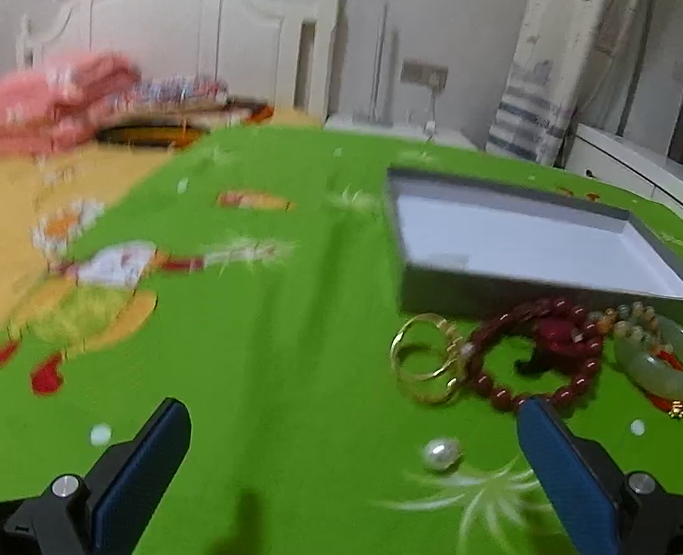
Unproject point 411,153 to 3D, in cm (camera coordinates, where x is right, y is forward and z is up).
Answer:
(9.3, 51.3, 16.8)

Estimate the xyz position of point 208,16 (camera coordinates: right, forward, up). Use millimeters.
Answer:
(-513, 1208, 995)

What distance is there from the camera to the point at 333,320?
221 mm

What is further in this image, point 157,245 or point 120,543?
point 157,245

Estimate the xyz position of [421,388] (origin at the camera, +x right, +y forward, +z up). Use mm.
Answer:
(39, 186, -54)

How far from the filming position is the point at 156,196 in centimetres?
33.8

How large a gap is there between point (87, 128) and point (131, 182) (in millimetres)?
513

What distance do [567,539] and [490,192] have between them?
31.3cm

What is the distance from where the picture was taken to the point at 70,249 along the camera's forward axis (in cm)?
25.6

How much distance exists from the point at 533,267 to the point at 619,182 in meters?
0.686

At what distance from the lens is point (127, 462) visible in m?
0.075

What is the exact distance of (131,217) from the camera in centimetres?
30.1

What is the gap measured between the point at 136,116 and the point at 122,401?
3.601ft

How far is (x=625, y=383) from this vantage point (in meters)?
0.193

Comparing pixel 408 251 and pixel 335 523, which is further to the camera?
pixel 408 251

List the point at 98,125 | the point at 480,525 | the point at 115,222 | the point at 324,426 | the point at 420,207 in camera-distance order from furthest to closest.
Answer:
1. the point at 98,125
2. the point at 420,207
3. the point at 115,222
4. the point at 324,426
5. the point at 480,525

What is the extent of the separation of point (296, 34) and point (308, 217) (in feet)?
4.147

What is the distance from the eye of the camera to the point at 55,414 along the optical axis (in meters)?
0.146

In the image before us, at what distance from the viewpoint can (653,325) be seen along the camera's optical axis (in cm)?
21.2

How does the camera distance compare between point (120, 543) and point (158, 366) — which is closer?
point (120, 543)

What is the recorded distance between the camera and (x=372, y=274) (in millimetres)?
261

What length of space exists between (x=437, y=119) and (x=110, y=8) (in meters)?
1.456

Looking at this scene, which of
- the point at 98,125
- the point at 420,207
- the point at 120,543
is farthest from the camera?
the point at 98,125
